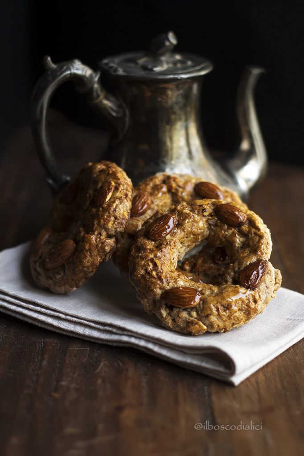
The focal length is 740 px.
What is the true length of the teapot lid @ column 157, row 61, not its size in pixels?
Somewhere around 8.8 cm.
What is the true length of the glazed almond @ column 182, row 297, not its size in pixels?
Somewhere around 2.5 cm.
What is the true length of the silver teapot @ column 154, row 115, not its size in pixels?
Somewhere around 19.0 cm.
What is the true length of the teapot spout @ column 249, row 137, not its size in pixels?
Somewhere around 12.0 cm.
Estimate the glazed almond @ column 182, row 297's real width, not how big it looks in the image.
I'd estimate 1.3 cm.
